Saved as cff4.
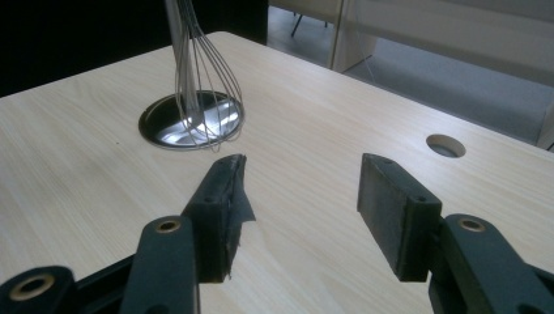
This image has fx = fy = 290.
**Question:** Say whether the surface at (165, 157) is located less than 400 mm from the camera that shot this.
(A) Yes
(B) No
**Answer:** (A) Yes

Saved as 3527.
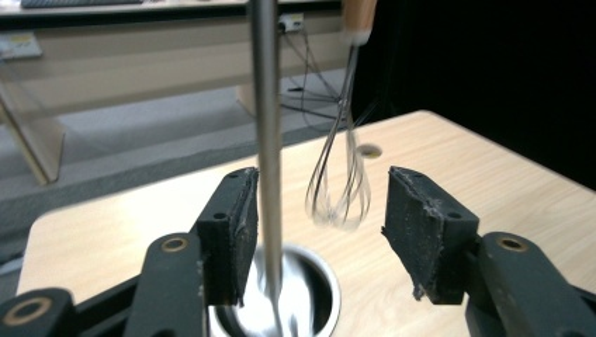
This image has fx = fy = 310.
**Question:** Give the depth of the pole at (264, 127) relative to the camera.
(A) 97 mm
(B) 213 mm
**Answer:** (B) 213 mm

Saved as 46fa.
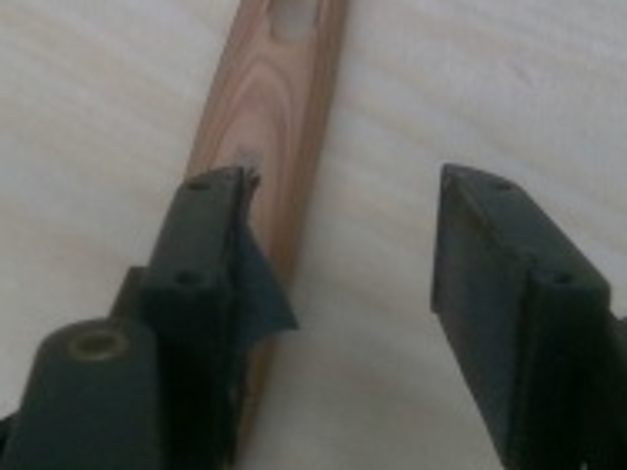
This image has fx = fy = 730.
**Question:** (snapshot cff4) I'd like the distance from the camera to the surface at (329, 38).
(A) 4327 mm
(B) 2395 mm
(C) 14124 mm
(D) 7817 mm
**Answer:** (B) 2395 mm

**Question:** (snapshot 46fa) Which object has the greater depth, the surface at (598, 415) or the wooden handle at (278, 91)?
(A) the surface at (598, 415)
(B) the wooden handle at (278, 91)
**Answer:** (B) the wooden handle at (278, 91)

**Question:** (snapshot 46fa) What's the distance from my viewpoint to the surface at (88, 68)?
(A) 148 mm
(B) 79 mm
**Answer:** (A) 148 mm

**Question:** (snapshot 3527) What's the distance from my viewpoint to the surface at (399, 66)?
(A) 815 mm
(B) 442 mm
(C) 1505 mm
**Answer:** (C) 1505 mm

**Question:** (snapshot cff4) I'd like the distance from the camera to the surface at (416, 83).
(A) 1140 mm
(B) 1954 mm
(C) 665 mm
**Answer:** (B) 1954 mm

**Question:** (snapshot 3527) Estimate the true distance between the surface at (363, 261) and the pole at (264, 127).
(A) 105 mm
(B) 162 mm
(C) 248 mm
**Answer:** (C) 248 mm

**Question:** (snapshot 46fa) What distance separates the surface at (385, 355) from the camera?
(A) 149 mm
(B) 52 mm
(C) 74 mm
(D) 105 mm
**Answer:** (A) 149 mm

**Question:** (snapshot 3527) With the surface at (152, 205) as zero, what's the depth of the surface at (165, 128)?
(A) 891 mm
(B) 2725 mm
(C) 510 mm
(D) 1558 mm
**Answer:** (D) 1558 mm

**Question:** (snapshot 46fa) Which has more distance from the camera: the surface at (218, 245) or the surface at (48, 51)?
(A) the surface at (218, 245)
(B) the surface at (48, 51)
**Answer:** (B) the surface at (48, 51)

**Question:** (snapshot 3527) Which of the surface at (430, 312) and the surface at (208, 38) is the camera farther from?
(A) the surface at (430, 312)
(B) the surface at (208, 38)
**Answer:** (B) the surface at (208, 38)

